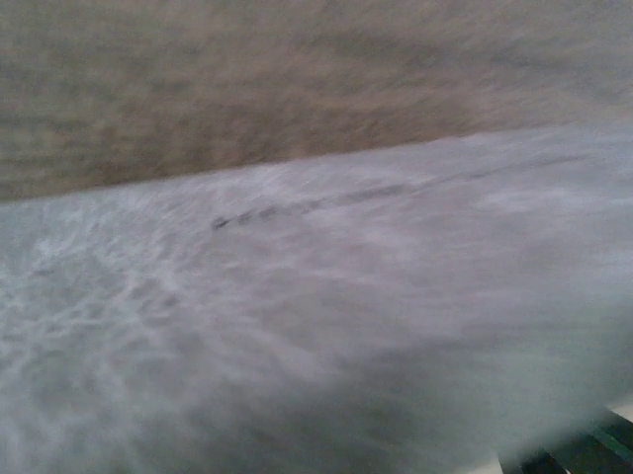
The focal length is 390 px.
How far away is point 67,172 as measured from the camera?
90 millimetres

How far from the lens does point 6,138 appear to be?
0.085 meters

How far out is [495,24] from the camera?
4.72 inches

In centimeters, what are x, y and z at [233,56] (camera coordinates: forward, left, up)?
(9.7, 2.2, 4.6)

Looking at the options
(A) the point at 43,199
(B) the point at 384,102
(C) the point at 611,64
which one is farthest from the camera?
(C) the point at 611,64

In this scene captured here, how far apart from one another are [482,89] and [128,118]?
0.105 meters

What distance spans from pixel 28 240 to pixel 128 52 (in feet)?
0.158

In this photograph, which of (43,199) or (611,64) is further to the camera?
(611,64)

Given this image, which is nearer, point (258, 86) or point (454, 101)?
point (258, 86)

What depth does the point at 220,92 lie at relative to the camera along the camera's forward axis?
9.8 cm

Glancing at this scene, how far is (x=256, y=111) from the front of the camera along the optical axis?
10.2cm

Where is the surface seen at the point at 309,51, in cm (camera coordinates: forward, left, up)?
(10.3, 0.3, 5.0)

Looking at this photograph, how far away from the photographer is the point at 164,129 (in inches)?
3.75

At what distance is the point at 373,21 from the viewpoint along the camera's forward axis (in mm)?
107

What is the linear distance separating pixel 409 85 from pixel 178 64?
0.213 ft

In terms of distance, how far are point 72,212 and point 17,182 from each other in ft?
0.044

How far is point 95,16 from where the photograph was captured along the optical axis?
0.086 meters
